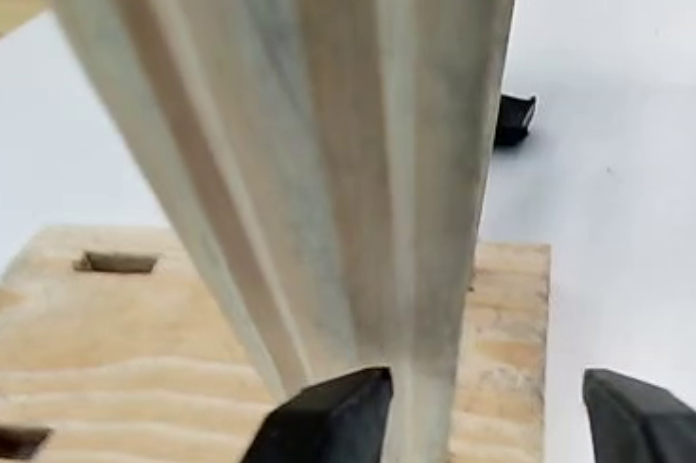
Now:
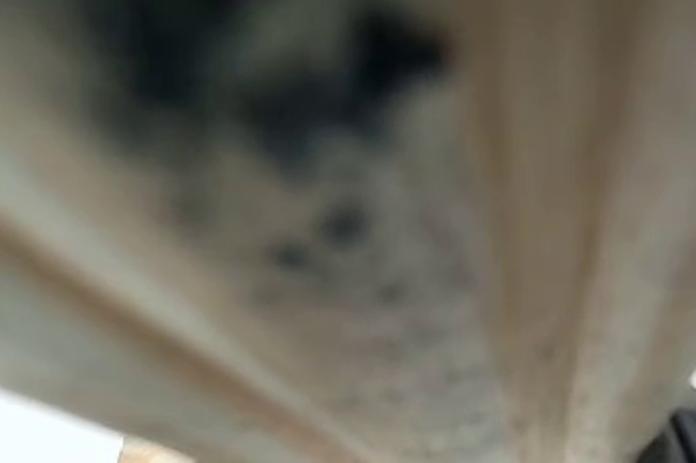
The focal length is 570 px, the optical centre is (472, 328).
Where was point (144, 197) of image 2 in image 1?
out of view
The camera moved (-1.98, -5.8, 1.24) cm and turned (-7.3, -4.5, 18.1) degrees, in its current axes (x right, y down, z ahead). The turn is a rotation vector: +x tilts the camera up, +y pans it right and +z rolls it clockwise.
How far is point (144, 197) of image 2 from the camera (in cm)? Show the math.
Same point in image 1: out of view, so can't triangulate
Depth by eye ≈ 3.8 cm
